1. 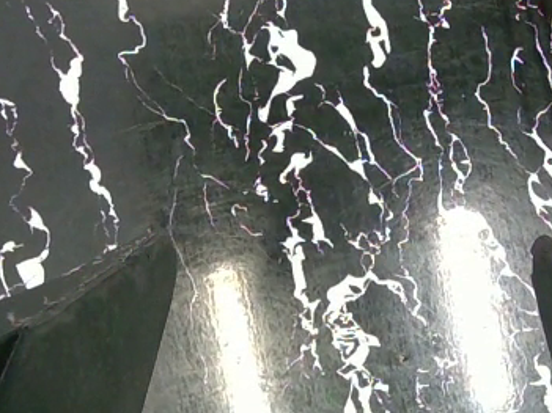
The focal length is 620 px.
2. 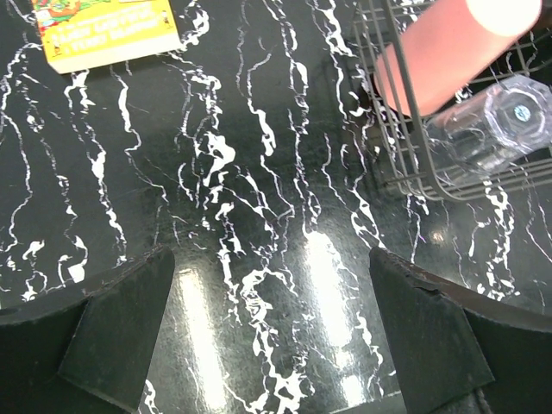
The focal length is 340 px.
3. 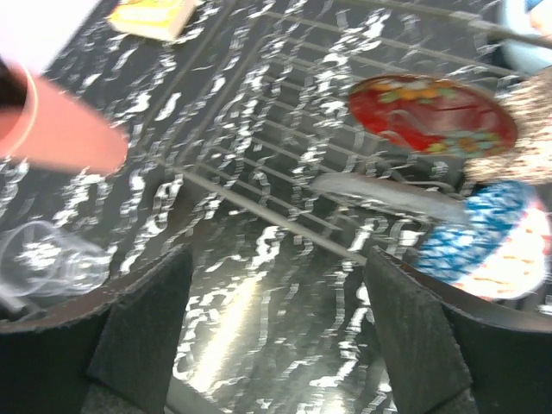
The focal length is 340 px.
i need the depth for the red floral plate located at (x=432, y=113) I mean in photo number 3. 30.7 centimeters
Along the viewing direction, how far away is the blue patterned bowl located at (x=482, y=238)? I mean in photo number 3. 31.9 centimeters
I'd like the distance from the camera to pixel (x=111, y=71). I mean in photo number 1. 36.4 centimeters
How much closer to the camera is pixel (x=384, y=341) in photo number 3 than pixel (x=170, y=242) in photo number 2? 22.1 centimeters
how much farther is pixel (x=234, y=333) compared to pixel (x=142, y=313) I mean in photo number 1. 22.0 centimeters
